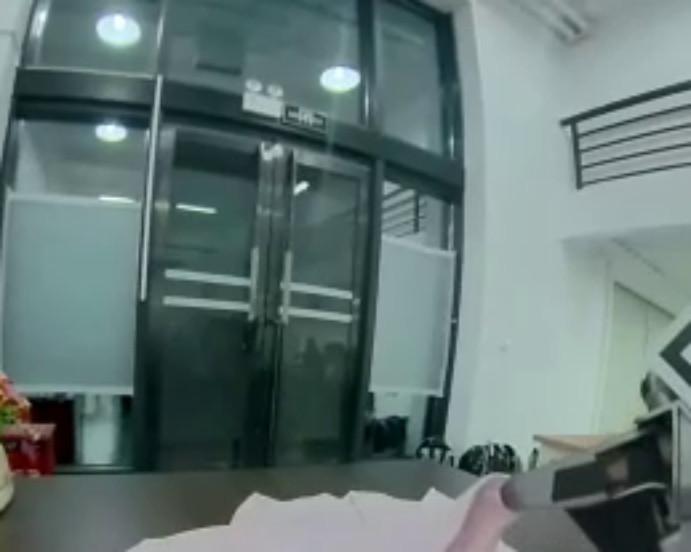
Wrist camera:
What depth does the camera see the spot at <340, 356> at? About 3012 mm
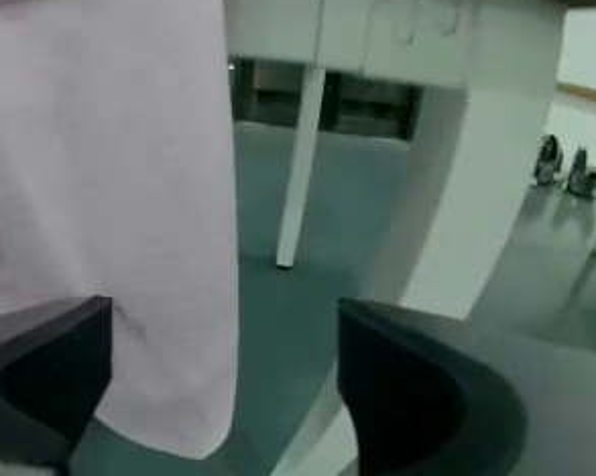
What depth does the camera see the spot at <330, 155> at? About 2309 mm
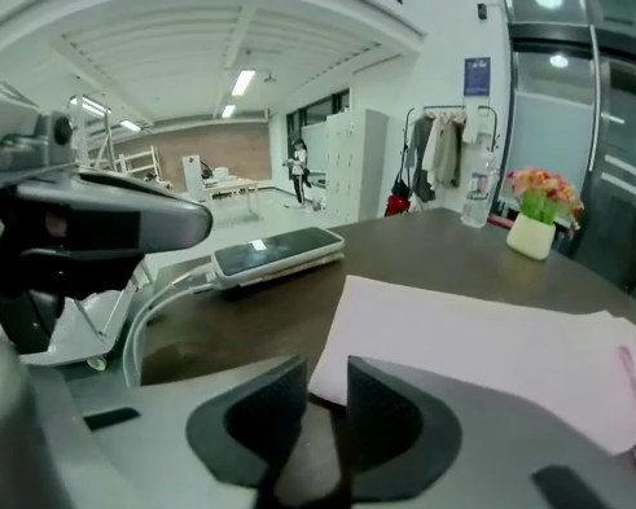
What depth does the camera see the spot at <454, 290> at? About 209 mm
